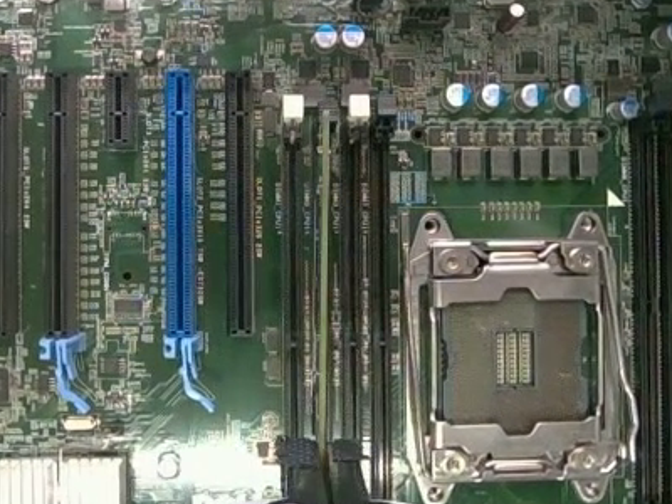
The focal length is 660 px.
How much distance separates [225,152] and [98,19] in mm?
66

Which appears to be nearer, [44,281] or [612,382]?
[44,281]

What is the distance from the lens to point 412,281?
0.775 ft

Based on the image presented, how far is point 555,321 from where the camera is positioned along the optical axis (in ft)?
0.790

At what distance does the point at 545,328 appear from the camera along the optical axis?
0.789 feet

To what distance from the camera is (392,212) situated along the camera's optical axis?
0.237 meters

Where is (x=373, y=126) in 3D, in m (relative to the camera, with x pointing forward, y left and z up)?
(0.227, -0.013, 0.043)

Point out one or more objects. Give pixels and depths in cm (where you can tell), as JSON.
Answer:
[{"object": "square chip socket", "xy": [518, 367], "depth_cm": 24.1}, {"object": "RAM stick", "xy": [321, 291]}]

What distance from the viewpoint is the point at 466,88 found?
23.0 centimetres

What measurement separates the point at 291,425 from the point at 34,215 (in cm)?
11.6

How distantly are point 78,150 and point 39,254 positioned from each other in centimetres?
3.9

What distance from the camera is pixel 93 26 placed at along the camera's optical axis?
0.224m

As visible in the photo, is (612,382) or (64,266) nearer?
(64,266)

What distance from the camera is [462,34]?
0.780 feet

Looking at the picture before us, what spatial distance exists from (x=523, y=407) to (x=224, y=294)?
113mm

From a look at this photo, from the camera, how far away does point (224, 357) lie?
23.3 cm

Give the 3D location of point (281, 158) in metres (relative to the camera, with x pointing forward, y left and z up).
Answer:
(0.232, 0.019, 0.033)
